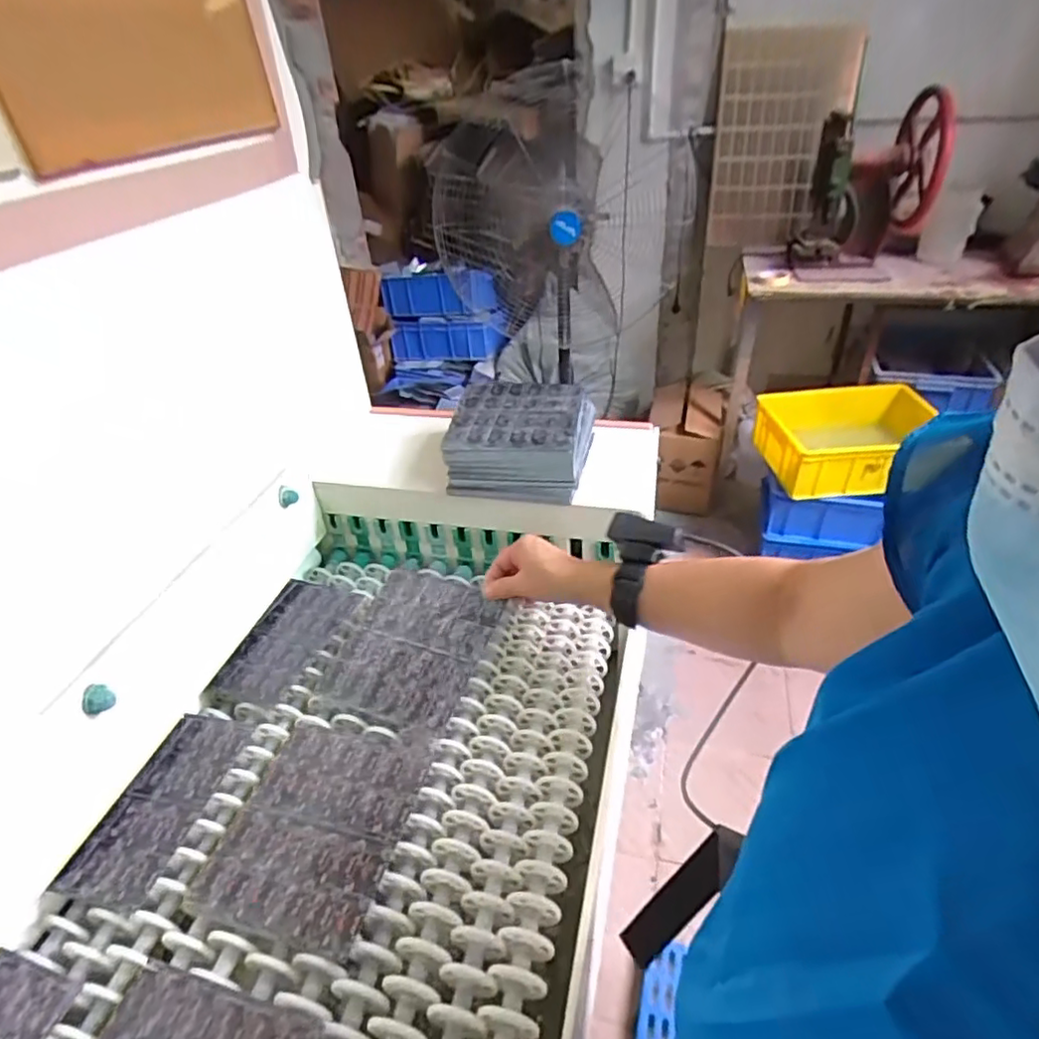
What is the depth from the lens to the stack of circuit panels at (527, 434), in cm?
80.7
